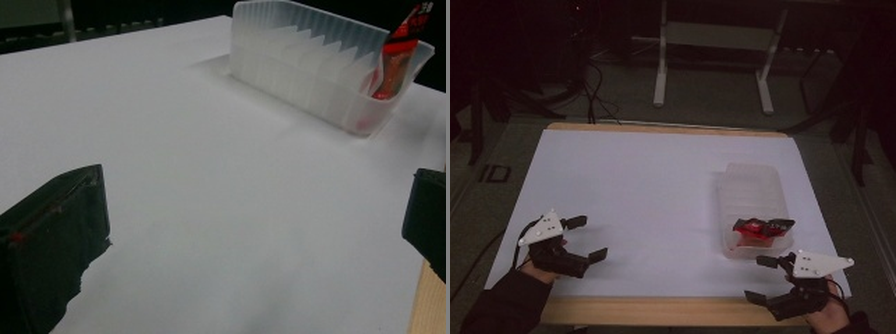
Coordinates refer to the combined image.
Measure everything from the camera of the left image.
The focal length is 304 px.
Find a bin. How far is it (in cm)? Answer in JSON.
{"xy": [308, 63], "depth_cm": 35.3}
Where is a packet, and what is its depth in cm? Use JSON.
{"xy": [400, 56], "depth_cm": 32.2}
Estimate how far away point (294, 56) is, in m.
0.36
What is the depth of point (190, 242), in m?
0.21
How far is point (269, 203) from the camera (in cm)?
24.8
